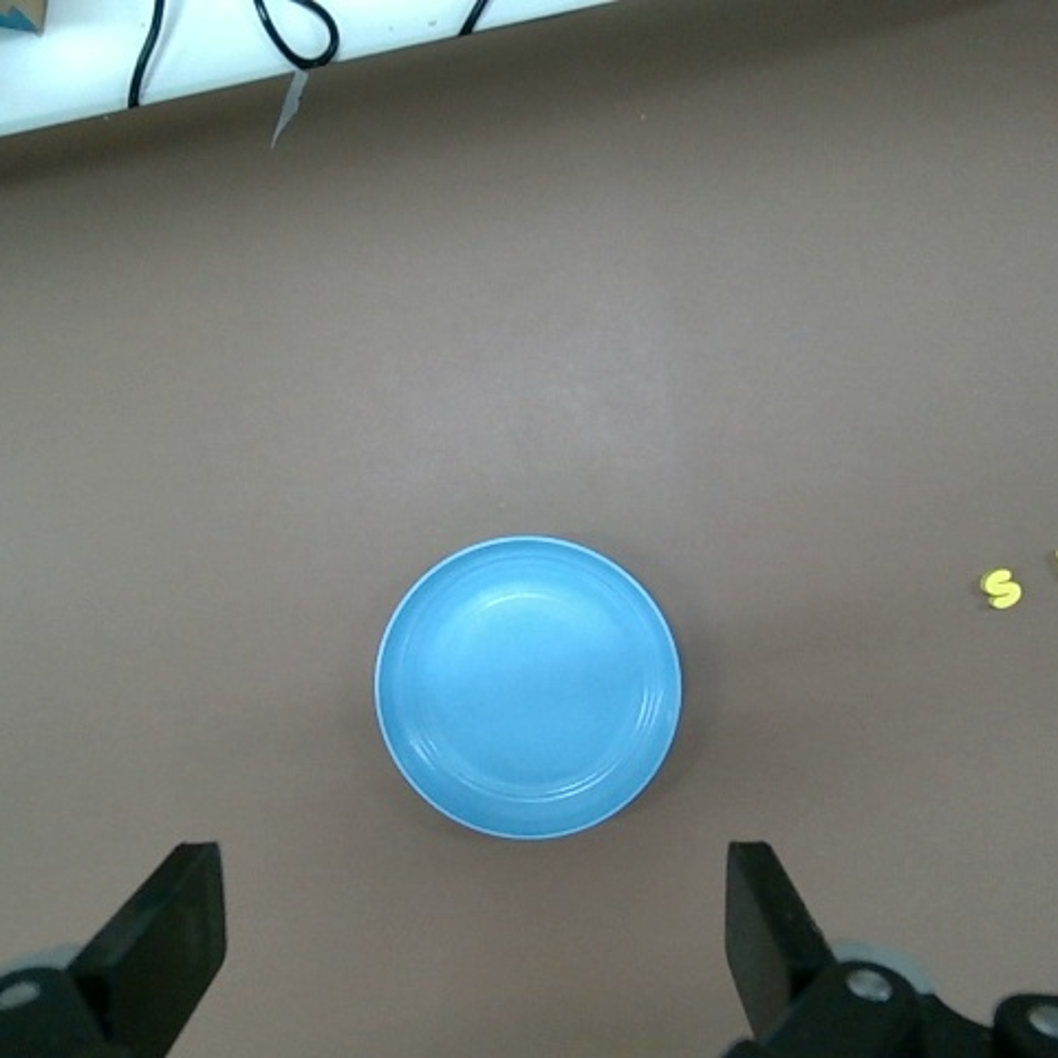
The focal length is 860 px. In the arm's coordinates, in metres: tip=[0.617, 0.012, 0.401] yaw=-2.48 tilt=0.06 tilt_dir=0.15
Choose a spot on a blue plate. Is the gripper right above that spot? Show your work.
Blue plate: pixel (527, 660)
Where the gripper would land: (547, 595)
Gap right in the picture ≈ -0.014 m
Gap up in the picture ≈ -0.042 m
Picture right, in the arm's axes = (cos(yaw), sin(yaw)) = (cos(-2.48), sin(-2.48)) = (-0.789, -0.614)
Picture up, in the arm's axes = (-sin(yaw), cos(yaw)) = (0.614, -0.789)
Move = gap right × picture right + gap up × picture up = -0.014 × (-0.789, -0.614) + (-0.042) × (0.614, -0.789) = (-0.015, 0.042) m
Goal = tip + move = (0.617, 0.012) + (-0.015, 0.042) = (0.602, 0.054) m
Distance to move = √((-0.015)² + 0.042²) = 0.045 m
Lined up (within 0.02 m)? 0.045 ≥ 0.02, so no
